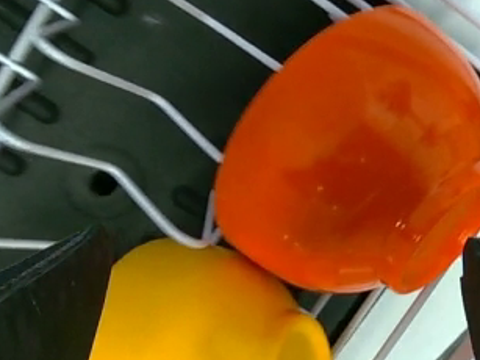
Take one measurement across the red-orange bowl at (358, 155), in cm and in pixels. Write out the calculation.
Actual size ≈ 9.8 cm
Edge pixels: (275, 275), (458, 50)
Apparent size = √((458 − 275)² + (275 − 50)²) = 290 px
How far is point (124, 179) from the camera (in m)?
0.297
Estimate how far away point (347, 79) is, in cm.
18.6
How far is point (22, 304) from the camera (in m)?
0.105
